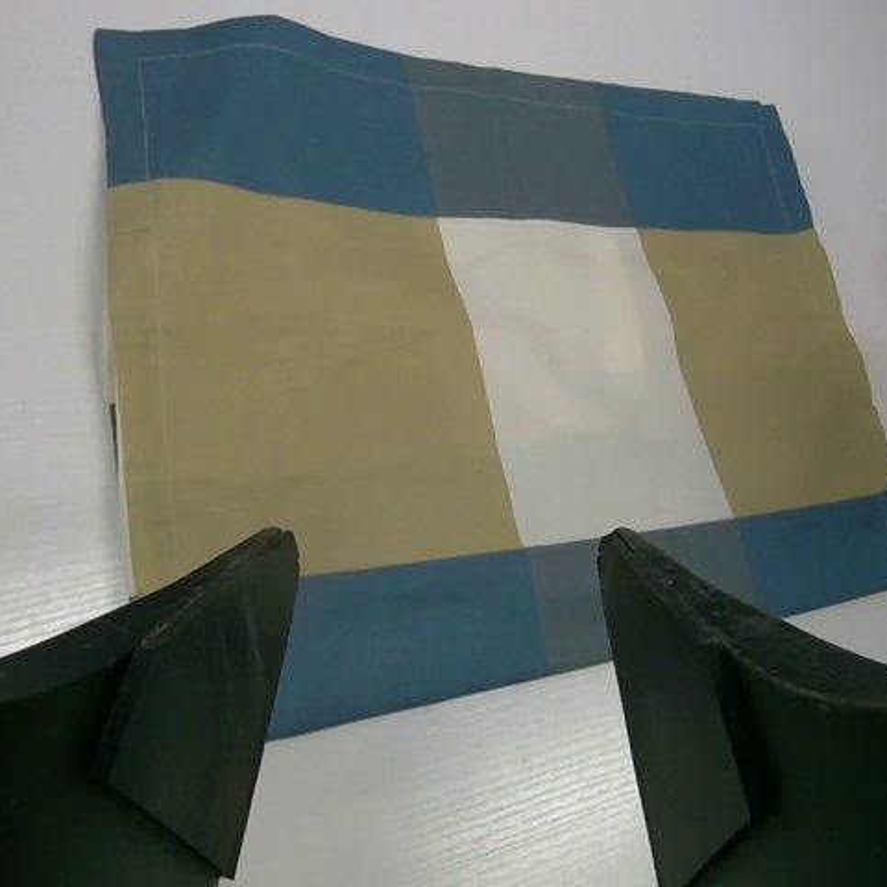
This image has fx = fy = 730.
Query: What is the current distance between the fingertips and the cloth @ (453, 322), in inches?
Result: Roughly 10.2 inches.
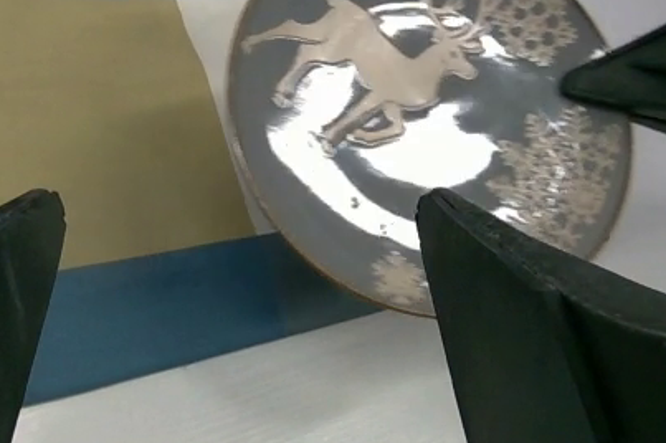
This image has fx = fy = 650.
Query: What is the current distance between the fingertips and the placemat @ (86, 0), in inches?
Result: Roughly 13.6 inches.
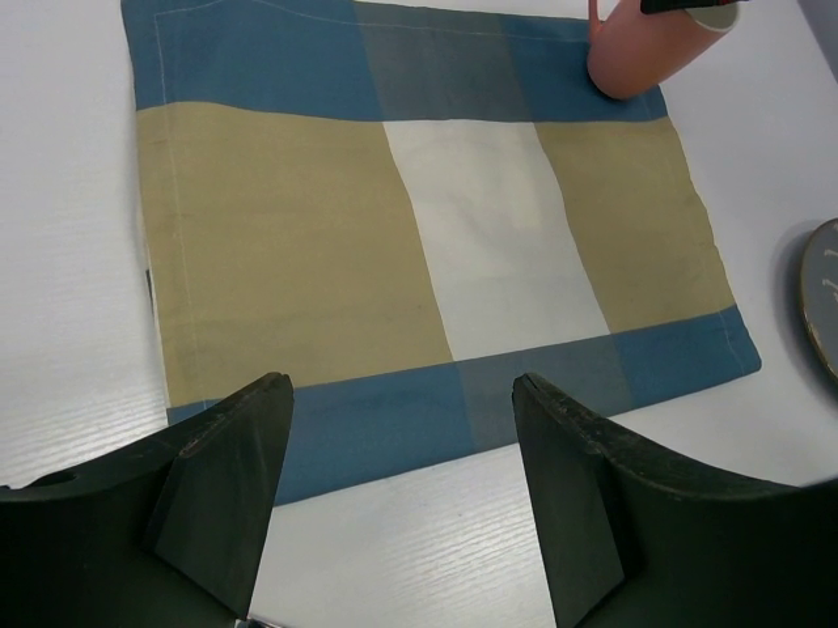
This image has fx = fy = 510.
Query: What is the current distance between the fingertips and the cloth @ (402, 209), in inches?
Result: Roughly 9.6 inches.
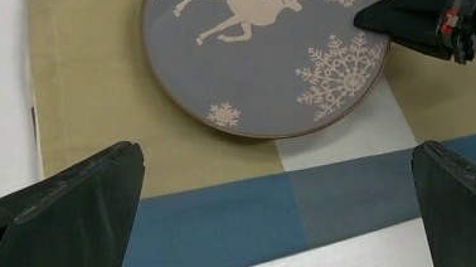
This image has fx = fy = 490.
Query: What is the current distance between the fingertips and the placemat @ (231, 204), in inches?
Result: Roughly 9.7 inches.
